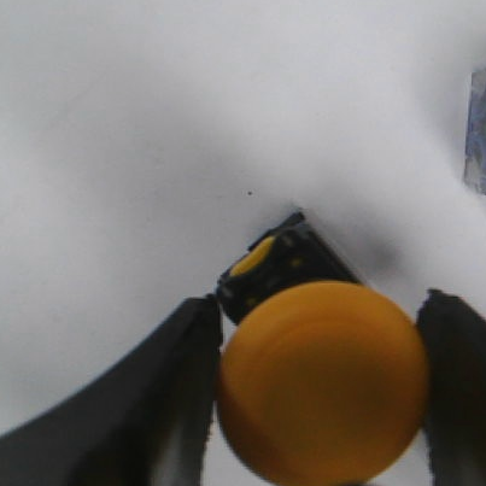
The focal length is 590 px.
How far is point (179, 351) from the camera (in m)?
0.097
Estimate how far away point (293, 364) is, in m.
0.102
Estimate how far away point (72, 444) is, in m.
0.067
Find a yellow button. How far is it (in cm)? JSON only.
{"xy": [322, 396], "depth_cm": 10.2}
